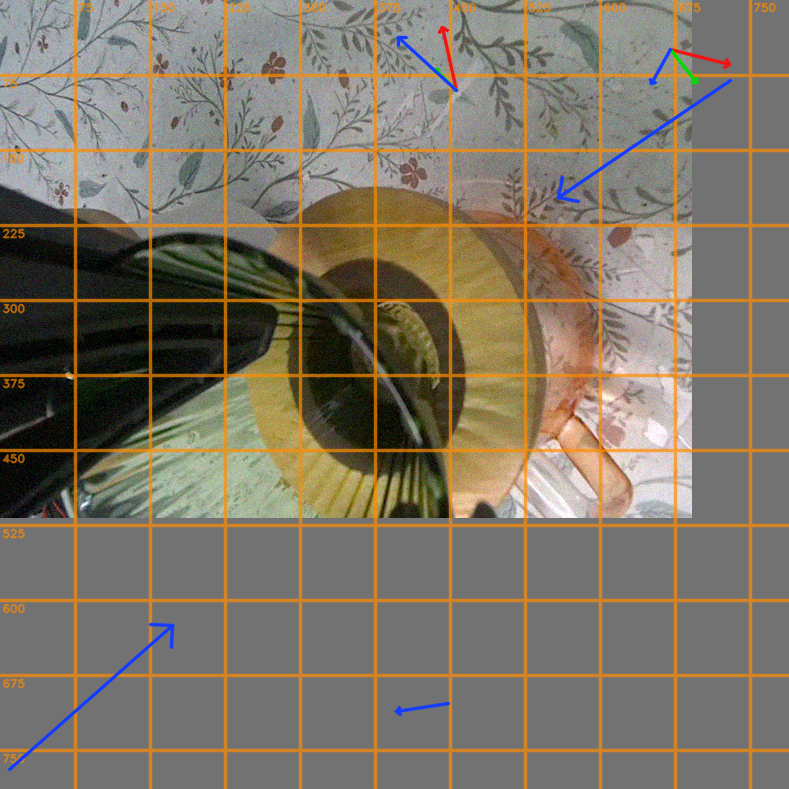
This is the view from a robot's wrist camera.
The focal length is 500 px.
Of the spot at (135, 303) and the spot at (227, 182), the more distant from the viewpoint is the spot at (227, 182).
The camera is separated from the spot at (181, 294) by 4.6 inches.
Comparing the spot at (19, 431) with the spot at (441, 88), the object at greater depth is the spot at (441, 88).
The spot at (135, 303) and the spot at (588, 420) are 7.3 inches apart.
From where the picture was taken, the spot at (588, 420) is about 8.1 inches away.
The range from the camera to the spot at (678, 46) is 6.9 inches.
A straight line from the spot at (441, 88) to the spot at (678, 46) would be 4.1 inches long.
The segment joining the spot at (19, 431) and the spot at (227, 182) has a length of 8.5 inches.
